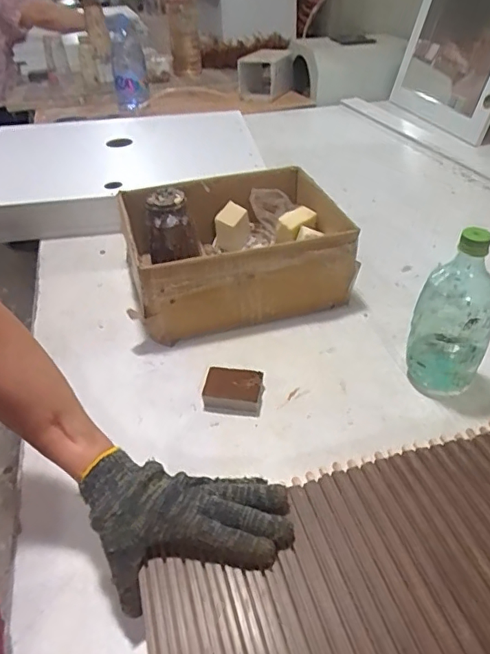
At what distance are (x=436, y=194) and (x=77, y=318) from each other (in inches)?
32.36

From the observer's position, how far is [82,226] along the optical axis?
1.00 metres

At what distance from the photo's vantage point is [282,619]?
0.40 metres

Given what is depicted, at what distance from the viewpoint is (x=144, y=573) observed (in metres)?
0.43

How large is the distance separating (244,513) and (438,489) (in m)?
0.19

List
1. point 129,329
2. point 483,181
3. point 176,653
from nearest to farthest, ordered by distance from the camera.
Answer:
point 176,653 → point 129,329 → point 483,181

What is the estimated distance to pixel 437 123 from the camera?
1.51 meters

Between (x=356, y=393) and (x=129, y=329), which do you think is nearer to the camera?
(x=356, y=393)

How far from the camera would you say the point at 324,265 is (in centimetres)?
74.7

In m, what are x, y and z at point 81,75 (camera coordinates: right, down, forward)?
(-0.607, -0.934, 1.917)

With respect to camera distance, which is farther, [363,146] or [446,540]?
[363,146]

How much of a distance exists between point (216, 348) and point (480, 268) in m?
0.35

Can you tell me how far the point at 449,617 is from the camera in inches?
15.55

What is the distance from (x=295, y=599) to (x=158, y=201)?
1.784 feet

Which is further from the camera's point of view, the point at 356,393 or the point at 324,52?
the point at 324,52

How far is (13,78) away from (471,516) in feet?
8.39

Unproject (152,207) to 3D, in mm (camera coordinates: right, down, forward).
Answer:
(-134, -173, 746)

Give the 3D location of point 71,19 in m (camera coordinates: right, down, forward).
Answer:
(-0.705, -1.251, 2.103)

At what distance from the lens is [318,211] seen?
2.771 feet

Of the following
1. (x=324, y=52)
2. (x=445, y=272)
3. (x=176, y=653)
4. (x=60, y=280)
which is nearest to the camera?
(x=176, y=653)

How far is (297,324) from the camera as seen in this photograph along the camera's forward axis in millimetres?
769

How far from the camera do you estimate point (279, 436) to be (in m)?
0.61

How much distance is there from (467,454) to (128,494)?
0.33 metres
